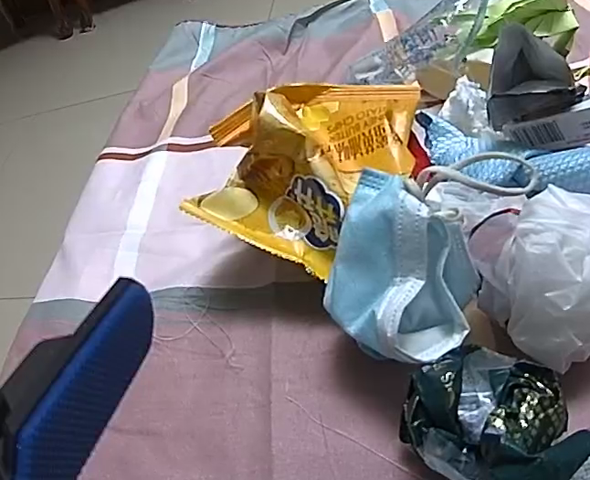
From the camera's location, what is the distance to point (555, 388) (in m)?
0.193

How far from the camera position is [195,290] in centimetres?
32.5

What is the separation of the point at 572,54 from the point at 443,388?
32.1 cm

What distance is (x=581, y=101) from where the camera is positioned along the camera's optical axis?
25.9 cm

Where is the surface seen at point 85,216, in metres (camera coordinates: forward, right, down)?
(0.404, -0.158, -0.012)

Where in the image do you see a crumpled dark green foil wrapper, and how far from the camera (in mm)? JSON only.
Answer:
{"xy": [494, 429], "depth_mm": 175}

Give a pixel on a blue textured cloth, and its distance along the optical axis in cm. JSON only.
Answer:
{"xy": [572, 168], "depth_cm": 24.8}

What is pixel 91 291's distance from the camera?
1.136ft

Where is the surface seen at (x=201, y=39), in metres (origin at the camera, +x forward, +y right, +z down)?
(0.566, -0.104, -0.208)

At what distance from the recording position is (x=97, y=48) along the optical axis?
6.847ft

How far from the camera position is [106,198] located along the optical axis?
0.412 m

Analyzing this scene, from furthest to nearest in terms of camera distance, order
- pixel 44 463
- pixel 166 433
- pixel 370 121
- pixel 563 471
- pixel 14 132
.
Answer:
pixel 14 132
pixel 370 121
pixel 166 433
pixel 563 471
pixel 44 463

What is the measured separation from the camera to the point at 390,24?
1.566 ft

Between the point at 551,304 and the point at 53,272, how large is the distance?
1.032 feet

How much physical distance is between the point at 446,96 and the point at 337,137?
0.084 metres

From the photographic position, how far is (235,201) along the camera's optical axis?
29.1cm

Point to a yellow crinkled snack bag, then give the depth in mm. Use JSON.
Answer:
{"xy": [311, 168], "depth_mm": 267}

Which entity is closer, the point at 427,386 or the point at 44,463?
the point at 44,463

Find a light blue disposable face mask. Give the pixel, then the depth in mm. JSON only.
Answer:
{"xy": [398, 269], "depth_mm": 222}

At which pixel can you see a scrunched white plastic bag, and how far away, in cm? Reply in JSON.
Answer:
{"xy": [553, 269], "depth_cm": 19.5}

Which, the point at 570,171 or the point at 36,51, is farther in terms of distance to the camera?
the point at 36,51

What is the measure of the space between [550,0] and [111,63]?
6.221 ft
